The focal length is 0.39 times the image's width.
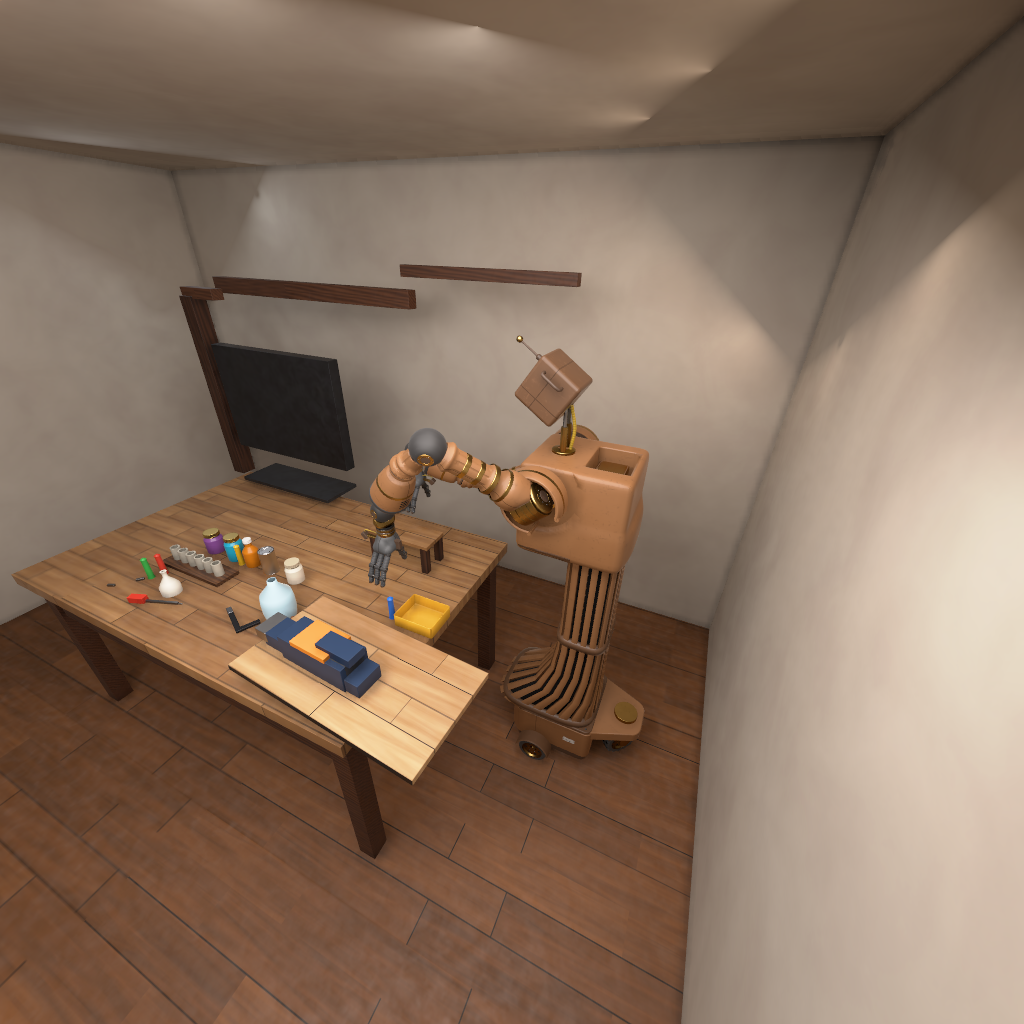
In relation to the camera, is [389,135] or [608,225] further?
[608,225]

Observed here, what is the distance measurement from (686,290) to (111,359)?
337.9 cm

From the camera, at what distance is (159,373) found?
2.995 m

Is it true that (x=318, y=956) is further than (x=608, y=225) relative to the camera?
No

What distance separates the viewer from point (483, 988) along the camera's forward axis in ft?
4.422

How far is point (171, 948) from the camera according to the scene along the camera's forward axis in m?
1.403

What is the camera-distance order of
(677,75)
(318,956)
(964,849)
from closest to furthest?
1. (964,849)
2. (677,75)
3. (318,956)

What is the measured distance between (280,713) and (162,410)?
283.5 centimetres

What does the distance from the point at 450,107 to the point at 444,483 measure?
6.553ft

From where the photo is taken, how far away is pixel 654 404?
2.233 meters

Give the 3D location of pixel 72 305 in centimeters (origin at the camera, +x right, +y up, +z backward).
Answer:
(-252.9, 118.8, -251.7)

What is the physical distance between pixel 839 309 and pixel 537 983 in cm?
243.4

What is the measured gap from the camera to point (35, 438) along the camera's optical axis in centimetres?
250.3

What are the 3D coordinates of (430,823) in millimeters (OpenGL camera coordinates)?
(-323, -1234, -1733)

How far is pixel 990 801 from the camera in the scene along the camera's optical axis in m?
0.456

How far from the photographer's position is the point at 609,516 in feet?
4.296

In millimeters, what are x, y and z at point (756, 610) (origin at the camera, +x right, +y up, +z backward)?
(917, -369, -1640)

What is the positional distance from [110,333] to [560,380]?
121.05 inches

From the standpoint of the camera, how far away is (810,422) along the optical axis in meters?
1.545

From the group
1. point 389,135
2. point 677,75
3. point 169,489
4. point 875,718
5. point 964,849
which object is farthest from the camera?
point 169,489

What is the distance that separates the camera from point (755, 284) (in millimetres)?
1846

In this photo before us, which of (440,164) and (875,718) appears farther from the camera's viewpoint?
(440,164)

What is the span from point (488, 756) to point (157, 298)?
11.422 feet
